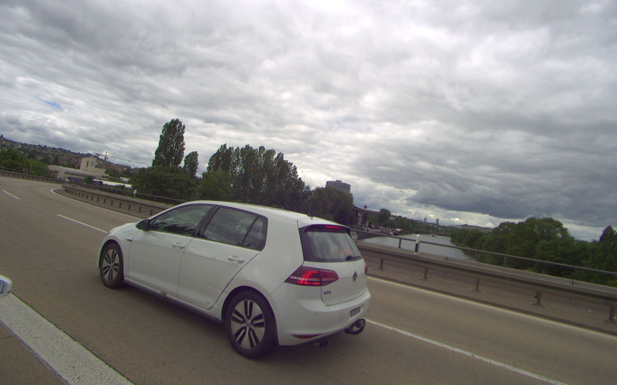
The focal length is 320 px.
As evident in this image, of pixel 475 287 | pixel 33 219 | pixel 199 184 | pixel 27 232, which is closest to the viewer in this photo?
pixel 27 232

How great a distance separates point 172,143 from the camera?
64163mm

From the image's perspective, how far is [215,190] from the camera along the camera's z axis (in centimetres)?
7114

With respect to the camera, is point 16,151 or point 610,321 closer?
point 610,321

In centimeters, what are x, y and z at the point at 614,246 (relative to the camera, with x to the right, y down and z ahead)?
(6640, 964, 6909)

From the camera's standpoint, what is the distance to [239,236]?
3293 mm

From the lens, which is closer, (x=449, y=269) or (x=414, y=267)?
(x=449, y=269)

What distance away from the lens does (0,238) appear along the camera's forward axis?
6.35 m

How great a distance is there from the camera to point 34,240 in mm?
6704

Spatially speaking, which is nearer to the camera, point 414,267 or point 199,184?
point 414,267

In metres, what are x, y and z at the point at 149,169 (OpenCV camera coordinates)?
(-28.40, -5.36, 56.10)

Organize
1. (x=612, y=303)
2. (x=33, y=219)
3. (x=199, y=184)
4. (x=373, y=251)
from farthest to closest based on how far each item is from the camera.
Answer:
(x=199, y=184)
(x=33, y=219)
(x=612, y=303)
(x=373, y=251)

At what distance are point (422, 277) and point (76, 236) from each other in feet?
30.6

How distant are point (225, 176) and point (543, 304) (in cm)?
7214

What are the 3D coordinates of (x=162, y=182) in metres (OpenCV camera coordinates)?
(-29.86, -3.74, 64.24)

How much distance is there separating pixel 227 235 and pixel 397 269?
747cm

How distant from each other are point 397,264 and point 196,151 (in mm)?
73773

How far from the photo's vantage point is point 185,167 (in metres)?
76.7

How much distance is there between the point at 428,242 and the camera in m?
10.0

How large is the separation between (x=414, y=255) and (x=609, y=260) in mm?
85661

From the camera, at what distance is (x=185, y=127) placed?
65.4 m

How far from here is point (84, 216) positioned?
12904 millimetres

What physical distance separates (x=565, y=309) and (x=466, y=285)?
2205 mm
